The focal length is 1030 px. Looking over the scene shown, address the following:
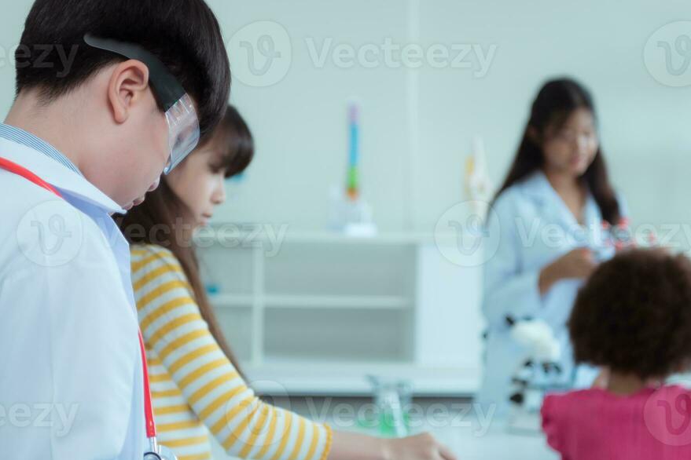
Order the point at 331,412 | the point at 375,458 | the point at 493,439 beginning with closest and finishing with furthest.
the point at 375,458, the point at 493,439, the point at 331,412

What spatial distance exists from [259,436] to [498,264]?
6.16ft

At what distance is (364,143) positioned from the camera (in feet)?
13.9

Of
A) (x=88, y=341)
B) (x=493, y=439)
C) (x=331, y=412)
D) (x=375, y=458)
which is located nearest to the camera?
(x=88, y=341)

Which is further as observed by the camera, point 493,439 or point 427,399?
point 427,399

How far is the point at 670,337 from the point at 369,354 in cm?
223

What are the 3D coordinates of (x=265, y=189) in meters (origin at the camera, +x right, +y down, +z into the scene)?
(-0.32, -0.16, 4.18)

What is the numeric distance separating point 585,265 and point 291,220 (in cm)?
164

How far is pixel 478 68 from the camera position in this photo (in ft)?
14.2

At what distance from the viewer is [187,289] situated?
1.41 meters

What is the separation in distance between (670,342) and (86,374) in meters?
1.64

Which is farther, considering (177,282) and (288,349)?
(288,349)

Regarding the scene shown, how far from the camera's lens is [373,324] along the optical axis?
427 centimetres

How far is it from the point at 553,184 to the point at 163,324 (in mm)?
2056

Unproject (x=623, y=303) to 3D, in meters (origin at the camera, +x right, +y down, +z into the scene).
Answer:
(0.58, 0.16, 2.19)

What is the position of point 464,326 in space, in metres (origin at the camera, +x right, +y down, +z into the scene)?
(0.46, 0.38, 4.03)

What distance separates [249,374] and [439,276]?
821mm

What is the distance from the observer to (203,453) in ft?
4.82

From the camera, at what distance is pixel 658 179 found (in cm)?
438

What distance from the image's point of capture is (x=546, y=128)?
3.13 meters

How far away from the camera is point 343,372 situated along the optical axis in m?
3.96

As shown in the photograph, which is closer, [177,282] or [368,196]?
[177,282]

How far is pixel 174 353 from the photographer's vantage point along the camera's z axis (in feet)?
4.48
